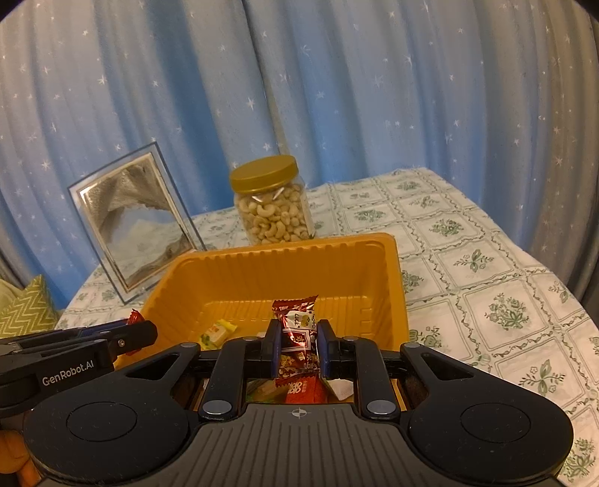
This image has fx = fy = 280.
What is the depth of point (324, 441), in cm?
4.7
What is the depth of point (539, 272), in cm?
25.2
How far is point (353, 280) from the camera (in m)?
0.303
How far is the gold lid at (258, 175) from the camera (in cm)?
36.1
